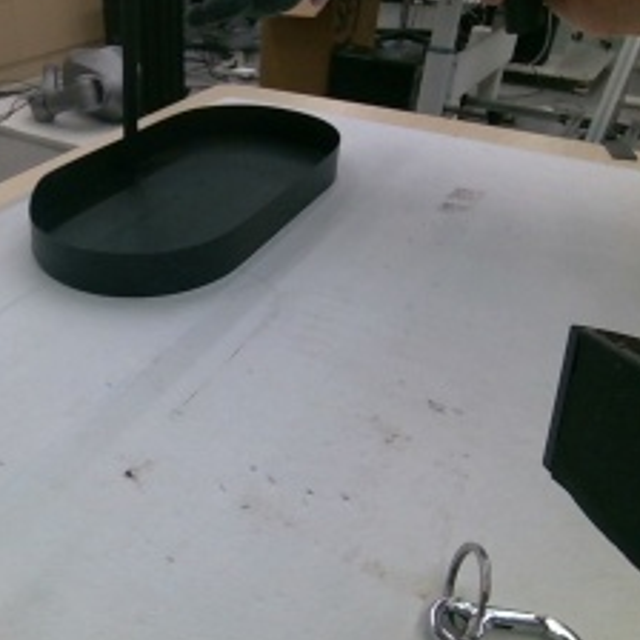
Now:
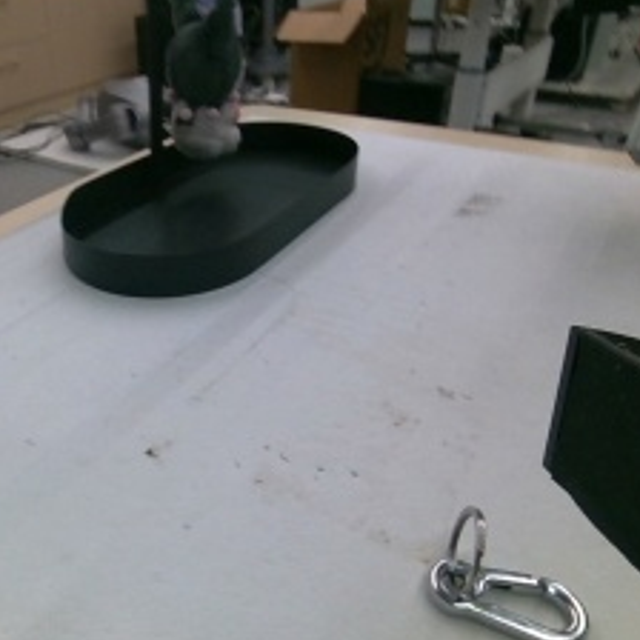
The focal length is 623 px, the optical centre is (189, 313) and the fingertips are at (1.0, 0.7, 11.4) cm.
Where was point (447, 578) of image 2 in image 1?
[447, 617]
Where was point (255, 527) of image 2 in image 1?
[243, 559]
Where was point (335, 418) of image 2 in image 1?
[323, 435]
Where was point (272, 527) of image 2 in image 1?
[262, 559]
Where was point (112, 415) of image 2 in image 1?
[88, 431]
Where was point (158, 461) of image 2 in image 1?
[138, 484]
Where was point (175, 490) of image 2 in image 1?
[157, 517]
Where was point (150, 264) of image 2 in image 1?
[124, 260]
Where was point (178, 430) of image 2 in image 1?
[158, 447]
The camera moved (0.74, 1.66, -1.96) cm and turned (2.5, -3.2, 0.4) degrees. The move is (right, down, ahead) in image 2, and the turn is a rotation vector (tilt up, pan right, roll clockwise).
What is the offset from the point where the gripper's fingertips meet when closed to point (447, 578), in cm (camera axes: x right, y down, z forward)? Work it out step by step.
In image 1: (447, 617)
Lens distortion: small
Without the rotation = (447, 617) rotated by (-2.5, 3.2, -0.4) degrees = (498, 658)
Shift in y = 658 - 578 = 80 px
Pixels from centre = 658 - 313 = 345 px
Depth = (focal length · move down - pixels from centre · move ahead) / shift = (623 · 1.66 - 345 · (-1.96)) / 80 = (1034.18 - (-676.2)) / 80 = 1710.38 / 80 = 21.4 cm
Right of the camera ≈ 9.0 cm
Down from the camera ≈ 9.2 cm
From the fingertips = (right, down, depth) - fingertips = (9.0, 9.2, 21.4) - (1.0, 0.7, 11.4) = (8.0, 8.5, 10.0) cm
Would the fingertips close on that exact spot? no
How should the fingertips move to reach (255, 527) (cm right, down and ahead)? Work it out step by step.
In image 1: (243, 559)
Lens distortion: small
Without the rotation = (243, 559) rotated by (-2.5, 3.2, -0.4) degrees = (281, 592)
Shift in y = 592 - 527 = 65 px
Pixels from centre = 592 - 313 = 279 px
Depth = (focal length · move down - pixels from centre · move ahead) / shift = (623 · 1.66 - 279 · (-1.96)) / 65 = (1034.18 - (-546.84)) / 65 = 1581.02 / 65 = 24.3 cm
Right of the camera = (x - centre x) · depth / focal length = (255 - 189) · 24.3 / 623 = 2.6 cm
Down from the camera = (y - centre y) · depth / focal length = (527 - 313) · 24.3 / 623 = 8.3 cm
From the fingertips = (right, down, depth) - fingertips = (2.6, 8.3, 24.3) - (1.0, 0.7, 11.4) = (1.6, 7.6, 12.9) cm
Would the fingertips close on that exact spot? no
